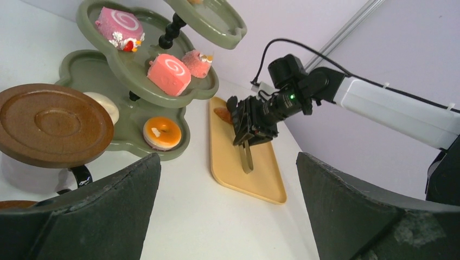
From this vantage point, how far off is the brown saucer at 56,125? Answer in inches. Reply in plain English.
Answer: Somewhere near 9.7 inches.
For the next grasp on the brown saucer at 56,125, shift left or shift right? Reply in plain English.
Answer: Looks like left.
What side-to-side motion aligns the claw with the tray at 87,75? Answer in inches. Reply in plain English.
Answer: I'd say 10.5 inches to the left.
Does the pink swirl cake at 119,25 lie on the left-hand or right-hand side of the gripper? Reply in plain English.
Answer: Easy: left.
